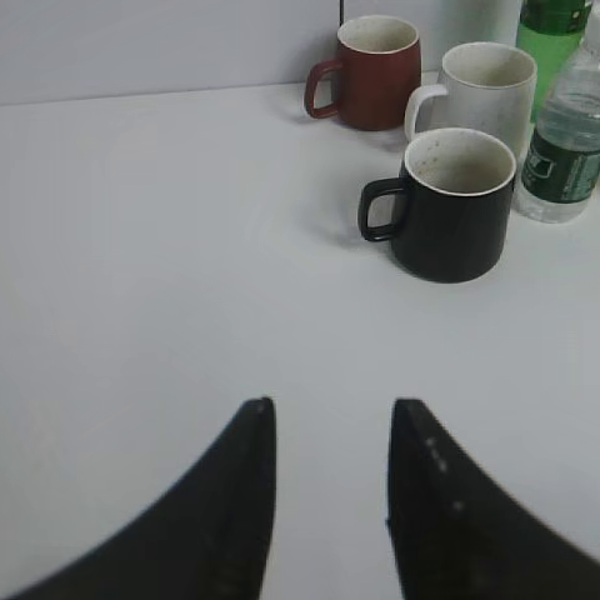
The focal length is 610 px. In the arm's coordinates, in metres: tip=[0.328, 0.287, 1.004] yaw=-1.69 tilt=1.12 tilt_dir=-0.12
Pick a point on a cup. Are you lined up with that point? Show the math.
Cup: pixel (444, 231)
Where the gripper would land if lowered straight down: below the picture
Error right in the picture ≈ 0.086 m
Error up in the picture ≈ 0.271 m
Picture right, in the arm's axes = (cos(yaw), sin(yaw)) = (cos(-1.69), sin(-1.69)) = (-0.119, -0.993)
Picture up, in the arm's axes = (-sin(yaw), cos(yaw)) = (0.993, -0.119)
Move = error right · picture right + error up · picture up = 0.086 · (-0.119, -0.993) + 0.271 · (0.993, -0.119) = (0.259, -0.118) m
New position = tip + move = (0.328, 0.287) + (0.259, -0.118) = (0.587, 0.169) m
Distance to move = √(0.259² + (-0.118)²) = 0.285 m
Lined up (within 0.02 m)? 0.285 ≥ 0.02, so no
